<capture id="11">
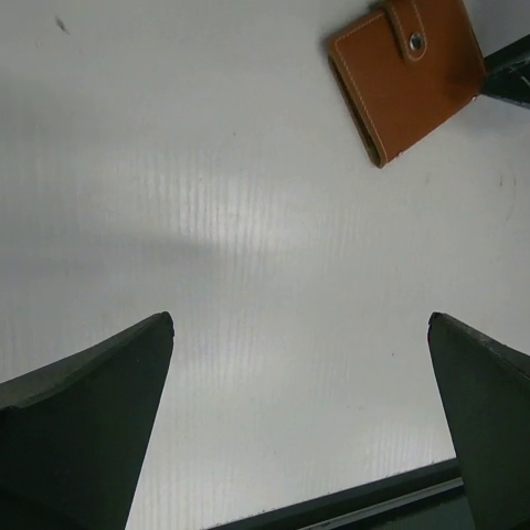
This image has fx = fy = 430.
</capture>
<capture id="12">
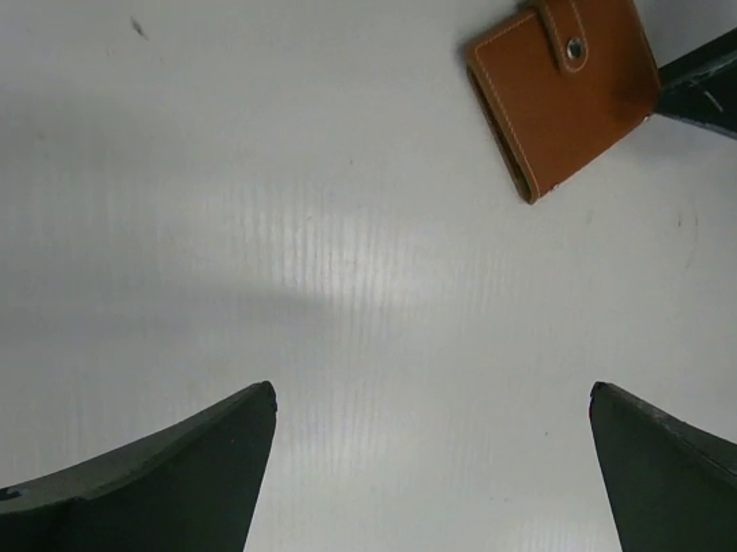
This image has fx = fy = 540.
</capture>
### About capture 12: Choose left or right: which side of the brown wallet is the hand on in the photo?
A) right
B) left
B)

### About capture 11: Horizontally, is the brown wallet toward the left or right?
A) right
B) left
A)

